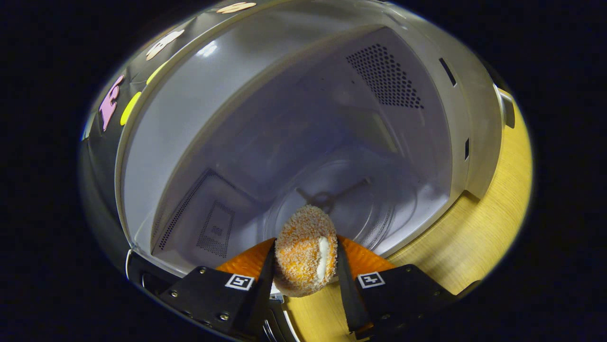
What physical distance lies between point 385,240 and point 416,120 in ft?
0.428

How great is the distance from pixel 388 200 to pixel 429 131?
0.347 ft

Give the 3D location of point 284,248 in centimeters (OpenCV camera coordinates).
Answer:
(-1.6, 6.8, 10.9)

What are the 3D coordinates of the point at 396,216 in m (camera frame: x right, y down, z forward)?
(0.100, 0.051, 0.136)

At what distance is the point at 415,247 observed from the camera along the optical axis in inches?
4.80

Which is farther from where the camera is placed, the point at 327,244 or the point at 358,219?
the point at 358,219

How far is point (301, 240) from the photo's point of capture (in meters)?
0.110

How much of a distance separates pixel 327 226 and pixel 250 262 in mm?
71

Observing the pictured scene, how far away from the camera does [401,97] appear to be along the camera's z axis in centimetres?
8.2

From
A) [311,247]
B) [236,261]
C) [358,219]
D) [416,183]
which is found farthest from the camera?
[358,219]

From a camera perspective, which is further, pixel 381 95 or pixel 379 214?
pixel 379 214

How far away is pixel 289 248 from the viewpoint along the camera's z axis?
4.22 inches

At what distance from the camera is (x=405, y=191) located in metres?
0.146

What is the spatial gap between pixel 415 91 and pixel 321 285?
17.1 centimetres

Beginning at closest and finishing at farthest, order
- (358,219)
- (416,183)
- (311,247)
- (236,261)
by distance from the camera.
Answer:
(236,261), (311,247), (416,183), (358,219)

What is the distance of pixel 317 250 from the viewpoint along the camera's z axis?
102 mm

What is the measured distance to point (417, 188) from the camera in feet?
0.445

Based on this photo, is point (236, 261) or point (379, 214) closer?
point (236, 261)

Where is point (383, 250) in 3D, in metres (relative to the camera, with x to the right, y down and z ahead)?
(0.080, 0.086, 0.118)

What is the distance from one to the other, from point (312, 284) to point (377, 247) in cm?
8.1

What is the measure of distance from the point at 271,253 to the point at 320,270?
42 millimetres

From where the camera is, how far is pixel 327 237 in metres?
0.111

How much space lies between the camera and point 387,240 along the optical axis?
12.4 cm
